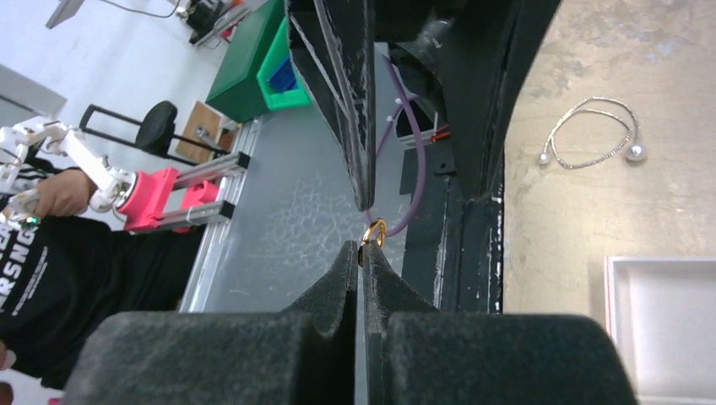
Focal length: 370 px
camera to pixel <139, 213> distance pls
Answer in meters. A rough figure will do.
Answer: The camera is 0.86m from pixel <139, 213>.
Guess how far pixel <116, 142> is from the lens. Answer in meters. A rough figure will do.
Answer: 2.13m or so.
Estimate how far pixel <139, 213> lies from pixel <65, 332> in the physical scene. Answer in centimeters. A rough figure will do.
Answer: Approximately 30cm.
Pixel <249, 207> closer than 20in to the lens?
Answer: Nope
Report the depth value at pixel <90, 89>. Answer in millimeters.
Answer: Estimated at 2166mm.
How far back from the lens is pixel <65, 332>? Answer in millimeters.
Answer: It's roughly 811mm from the lens.
